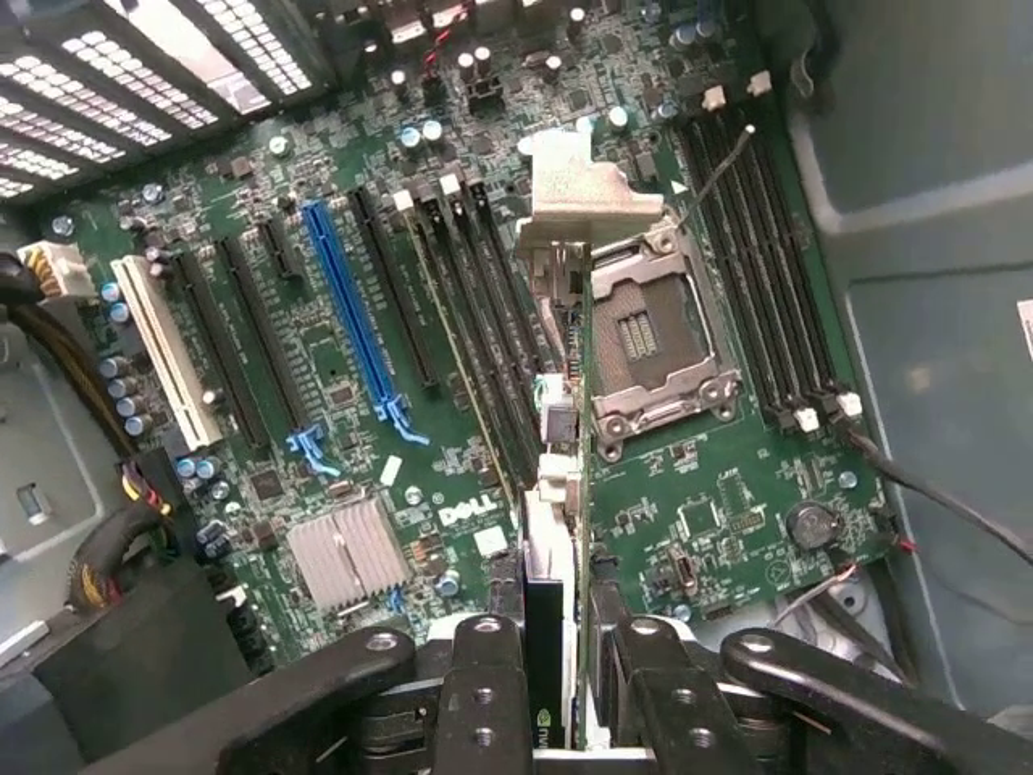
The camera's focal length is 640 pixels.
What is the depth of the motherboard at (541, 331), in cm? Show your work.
Real size ≈ 32.2 cm
Opposite edges: (139, 442), (821, 254)
Size in the image = √((821 − 139)² + (442 − 254)²) = 707 px
Depth = focal length × real size / size in the image = 640 × 32.2 / 707 = 29.1 cm
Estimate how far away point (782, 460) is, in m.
0.299
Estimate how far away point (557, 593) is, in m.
0.135
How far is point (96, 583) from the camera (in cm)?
22.2
